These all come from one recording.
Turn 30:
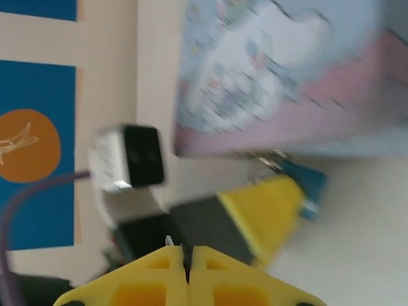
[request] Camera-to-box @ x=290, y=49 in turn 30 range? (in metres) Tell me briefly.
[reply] It's roughly 0.152 meters from the lens.
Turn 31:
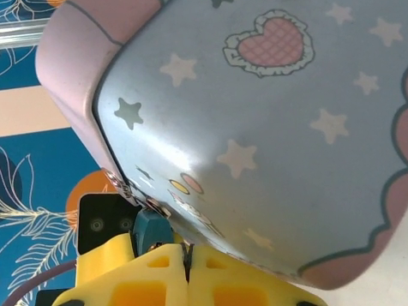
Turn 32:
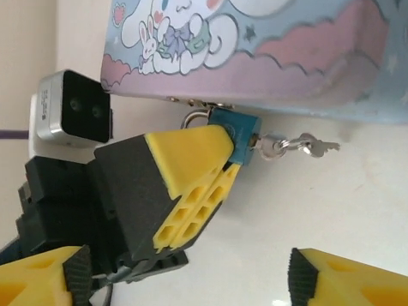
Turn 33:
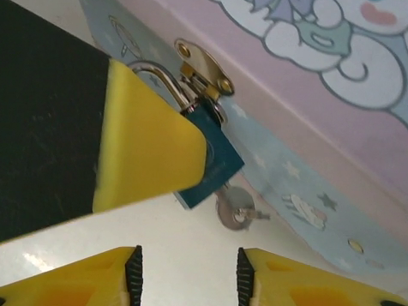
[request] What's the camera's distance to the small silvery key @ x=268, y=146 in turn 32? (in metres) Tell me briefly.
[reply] About 0.164 meters.
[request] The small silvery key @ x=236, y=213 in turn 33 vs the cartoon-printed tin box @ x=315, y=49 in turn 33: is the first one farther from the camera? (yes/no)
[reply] Yes
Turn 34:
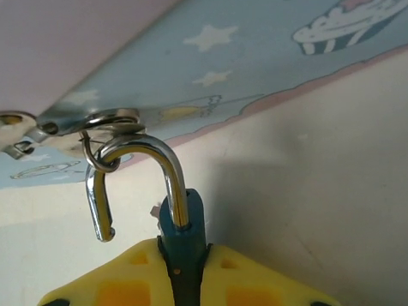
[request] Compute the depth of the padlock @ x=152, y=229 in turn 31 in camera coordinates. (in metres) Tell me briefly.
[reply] About 0.117 meters from the camera.
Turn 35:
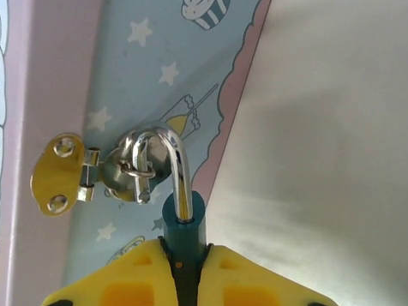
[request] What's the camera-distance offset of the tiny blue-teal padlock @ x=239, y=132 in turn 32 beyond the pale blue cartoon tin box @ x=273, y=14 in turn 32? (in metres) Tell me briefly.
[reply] That's about 0.055 meters.
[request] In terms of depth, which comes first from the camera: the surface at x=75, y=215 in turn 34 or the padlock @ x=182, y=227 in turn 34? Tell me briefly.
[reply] The padlock @ x=182, y=227 in turn 34 is nearer the lens.
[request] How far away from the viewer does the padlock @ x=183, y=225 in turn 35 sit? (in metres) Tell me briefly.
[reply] About 0.082 meters from the camera.
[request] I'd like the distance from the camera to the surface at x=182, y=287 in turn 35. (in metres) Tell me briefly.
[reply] Close to 0.085 meters.
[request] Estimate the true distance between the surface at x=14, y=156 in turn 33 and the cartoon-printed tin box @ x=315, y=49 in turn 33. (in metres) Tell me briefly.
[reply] Somewhere around 0.077 meters.
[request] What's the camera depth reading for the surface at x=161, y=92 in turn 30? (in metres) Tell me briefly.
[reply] I'd say 0.574 meters.
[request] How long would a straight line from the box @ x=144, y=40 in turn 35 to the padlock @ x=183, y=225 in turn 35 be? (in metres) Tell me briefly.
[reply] It comes to 0.047 meters.
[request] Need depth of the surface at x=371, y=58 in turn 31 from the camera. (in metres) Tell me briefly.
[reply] Somewhere near 0.068 meters.
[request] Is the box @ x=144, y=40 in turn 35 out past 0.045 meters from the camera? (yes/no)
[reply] Yes
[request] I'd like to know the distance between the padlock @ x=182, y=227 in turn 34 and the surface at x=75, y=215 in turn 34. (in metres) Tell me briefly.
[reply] 0.100 meters
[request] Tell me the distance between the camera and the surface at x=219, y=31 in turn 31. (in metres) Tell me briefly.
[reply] Close to 0.068 meters.
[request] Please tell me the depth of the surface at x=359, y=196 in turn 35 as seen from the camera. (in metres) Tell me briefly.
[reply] Estimated at 0.095 meters.
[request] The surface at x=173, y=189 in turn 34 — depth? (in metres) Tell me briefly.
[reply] Maybe 0.079 meters.
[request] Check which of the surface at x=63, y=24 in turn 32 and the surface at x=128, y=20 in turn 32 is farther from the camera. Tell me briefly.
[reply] The farther one is the surface at x=63, y=24 in turn 32.
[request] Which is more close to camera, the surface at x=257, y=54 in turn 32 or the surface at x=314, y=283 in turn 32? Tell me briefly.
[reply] I'd say the surface at x=314, y=283 in turn 32.
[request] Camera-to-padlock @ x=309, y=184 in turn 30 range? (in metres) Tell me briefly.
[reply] 0.177 meters.
